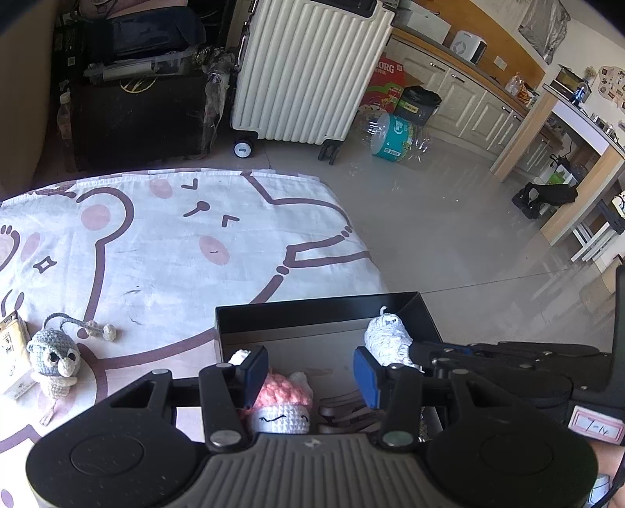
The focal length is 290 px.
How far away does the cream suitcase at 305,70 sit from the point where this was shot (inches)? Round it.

Approximately 23in.

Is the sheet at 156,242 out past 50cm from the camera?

Nope.

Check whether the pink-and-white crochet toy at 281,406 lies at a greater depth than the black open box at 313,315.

Nope.

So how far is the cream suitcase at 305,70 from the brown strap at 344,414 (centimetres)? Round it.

Approximately 74cm.

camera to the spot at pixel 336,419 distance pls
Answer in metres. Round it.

Approximately 0.21m.

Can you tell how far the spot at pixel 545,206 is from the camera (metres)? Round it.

Approximately 1.30m.

